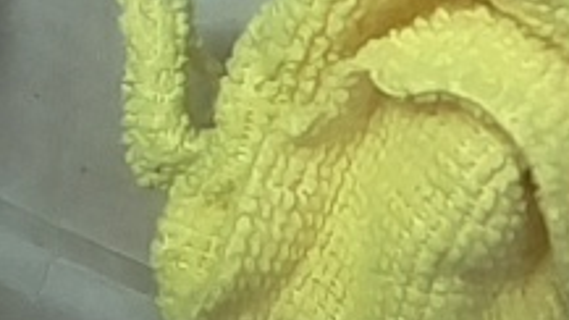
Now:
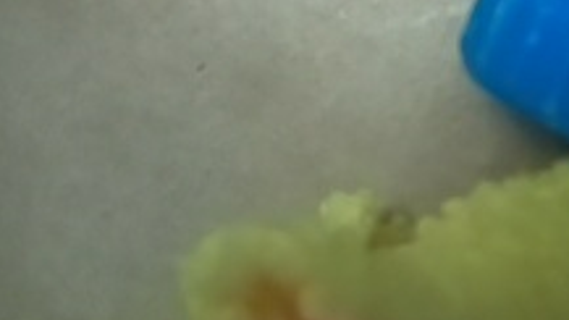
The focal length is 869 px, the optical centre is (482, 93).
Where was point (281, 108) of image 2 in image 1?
hidden
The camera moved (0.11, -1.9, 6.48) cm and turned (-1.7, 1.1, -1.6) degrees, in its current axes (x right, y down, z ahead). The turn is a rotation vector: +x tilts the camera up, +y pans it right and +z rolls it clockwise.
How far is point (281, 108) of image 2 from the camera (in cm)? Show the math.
Match in image 1: hidden, so can't triangulate
Estimated depth ≈ 6.3 cm
